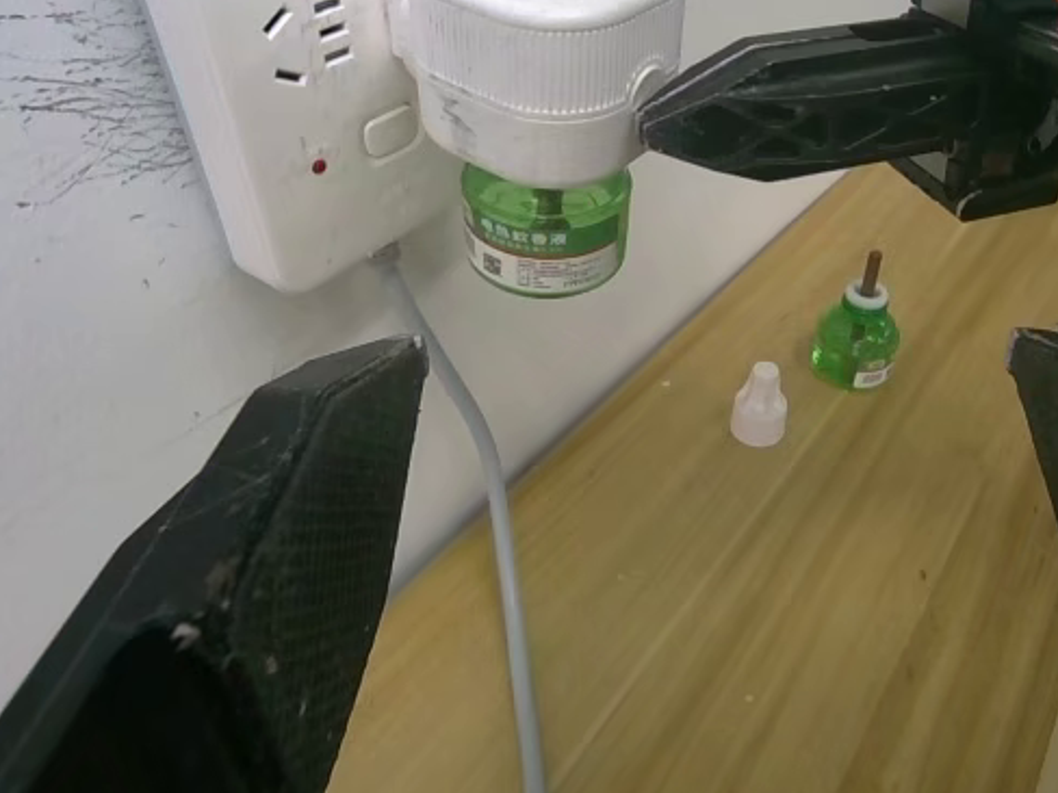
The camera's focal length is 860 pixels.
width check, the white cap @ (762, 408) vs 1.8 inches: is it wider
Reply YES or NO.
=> NO
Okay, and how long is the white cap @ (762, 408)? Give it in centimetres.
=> ~4.2 centimetres
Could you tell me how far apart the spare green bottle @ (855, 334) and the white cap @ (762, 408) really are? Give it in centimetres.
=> ~6.9 centimetres
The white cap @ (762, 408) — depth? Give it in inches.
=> ~16.0 inches
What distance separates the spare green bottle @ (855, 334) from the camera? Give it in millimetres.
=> ~437 millimetres
